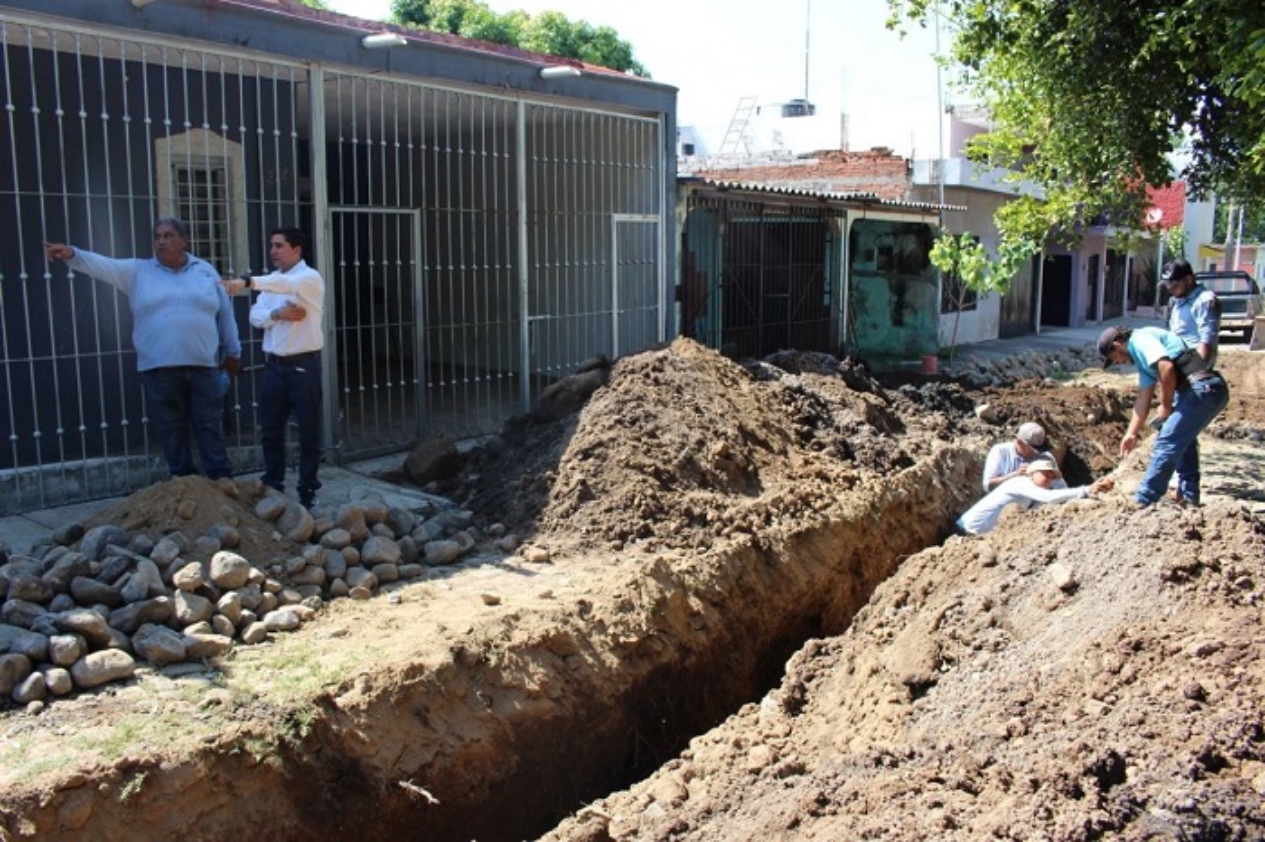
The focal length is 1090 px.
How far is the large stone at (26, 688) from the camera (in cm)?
462.5
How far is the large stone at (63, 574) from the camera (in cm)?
533.2
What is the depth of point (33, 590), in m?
5.152
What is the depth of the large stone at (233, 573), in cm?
560.4
